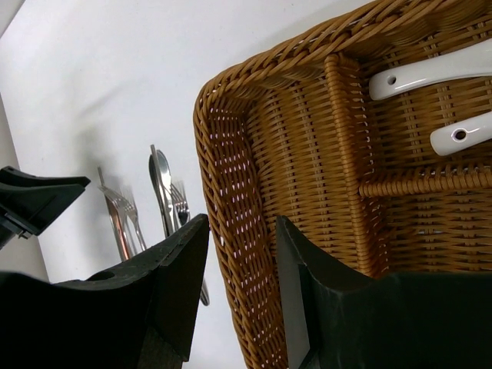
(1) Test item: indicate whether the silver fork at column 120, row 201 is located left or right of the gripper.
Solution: left
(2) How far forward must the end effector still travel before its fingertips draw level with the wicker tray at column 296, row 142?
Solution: about 4.5 inches
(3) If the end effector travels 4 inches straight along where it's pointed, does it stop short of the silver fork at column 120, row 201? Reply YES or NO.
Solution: YES
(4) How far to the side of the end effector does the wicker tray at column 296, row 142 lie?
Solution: 1.7 inches to the right
